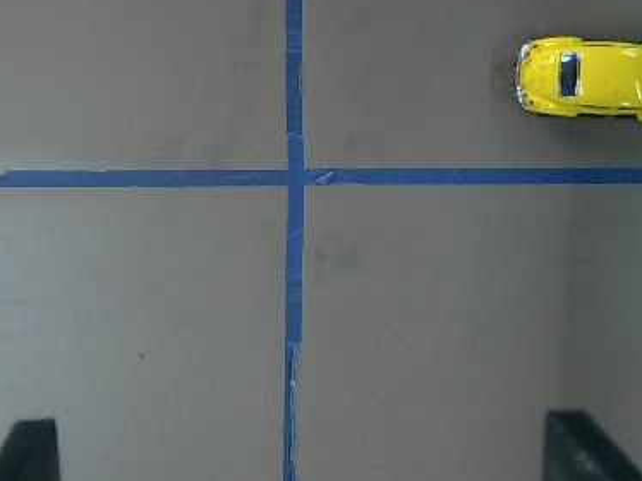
To aim at the yellow beetle car at pixel 570,76, must I shift up or down in what my camera sees?
up
Tell me how much farther the gripper must advance to line up with the yellow beetle car at pixel 570,76. No need to be exact.
roughly 30 cm
Which side would I find the yellow beetle car at pixel 570,76 on relative to my fingers, left or right?
right
